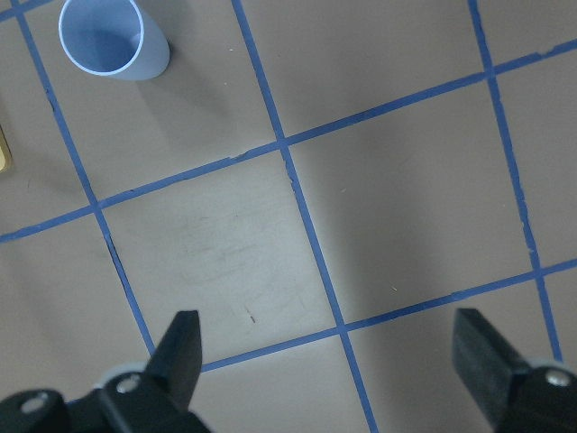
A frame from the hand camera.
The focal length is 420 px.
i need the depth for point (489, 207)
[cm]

Around 48.0 cm.

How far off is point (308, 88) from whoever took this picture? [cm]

Around 47.6 cm.

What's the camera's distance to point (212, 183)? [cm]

Around 49.5 cm.

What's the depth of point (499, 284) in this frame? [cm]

Around 48.9 cm.

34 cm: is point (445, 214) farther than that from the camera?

Yes.

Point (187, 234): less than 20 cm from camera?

No.

